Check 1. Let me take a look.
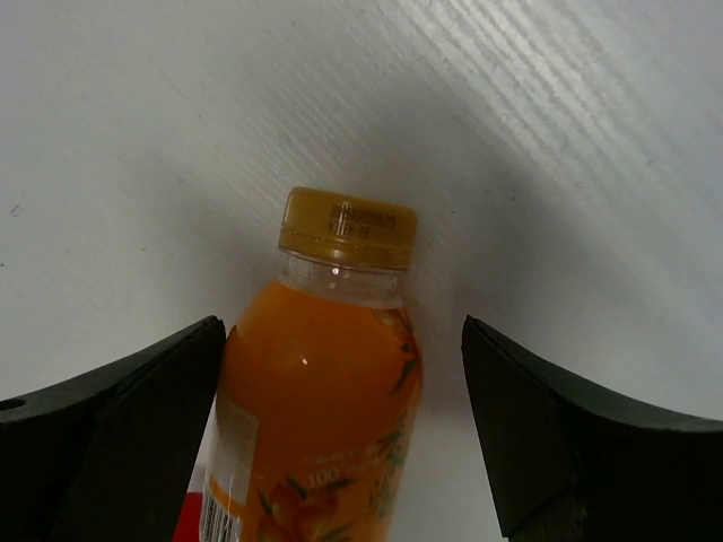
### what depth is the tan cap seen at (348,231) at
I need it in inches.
Its depth is about 5 inches.

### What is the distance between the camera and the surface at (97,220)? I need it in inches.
I'd estimate 7 inches.

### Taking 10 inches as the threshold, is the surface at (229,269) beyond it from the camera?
No.

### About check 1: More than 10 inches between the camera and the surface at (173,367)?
No.

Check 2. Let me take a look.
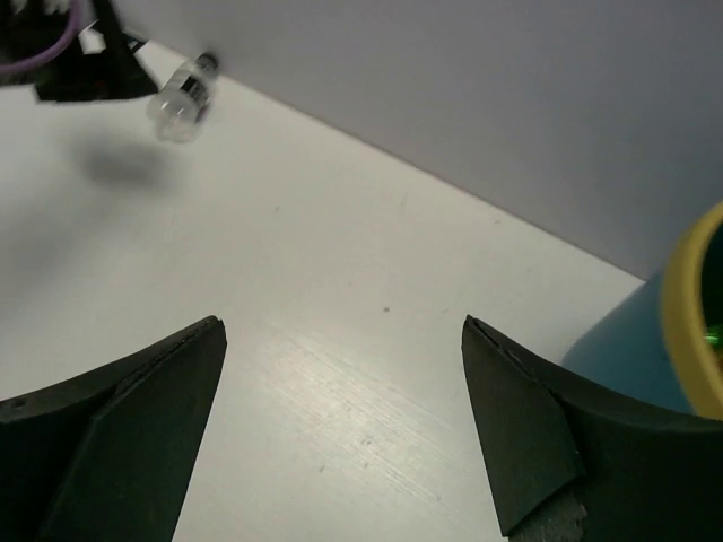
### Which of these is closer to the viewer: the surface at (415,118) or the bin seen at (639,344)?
That would be the bin seen at (639,344).

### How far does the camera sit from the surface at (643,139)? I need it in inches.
It's roughly 17 inches from the lens.

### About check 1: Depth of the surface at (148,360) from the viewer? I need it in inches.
Looks like 4 inches.

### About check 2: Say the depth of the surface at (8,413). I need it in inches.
The depth is 3 inches.

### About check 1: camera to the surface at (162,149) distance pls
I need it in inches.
6 inches from the camera.

